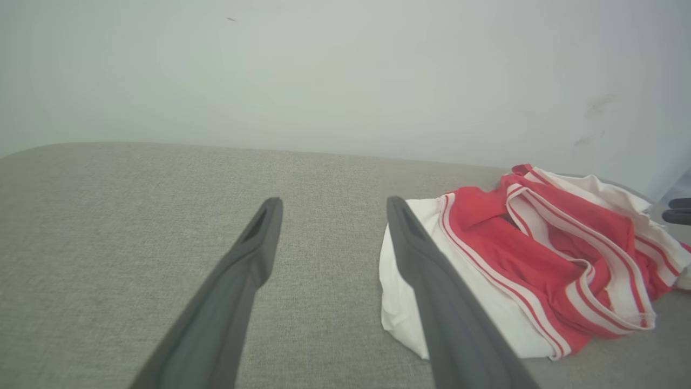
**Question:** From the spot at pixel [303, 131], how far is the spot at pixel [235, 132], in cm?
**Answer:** 14.1 centimeters

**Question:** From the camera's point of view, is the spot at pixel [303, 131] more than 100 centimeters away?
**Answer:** No

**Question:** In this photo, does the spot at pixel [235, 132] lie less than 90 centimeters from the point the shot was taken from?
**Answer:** Yes

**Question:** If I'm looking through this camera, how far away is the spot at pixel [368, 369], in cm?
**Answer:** 16.2 centimeters

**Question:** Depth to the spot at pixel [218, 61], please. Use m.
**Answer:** 0.475 meters

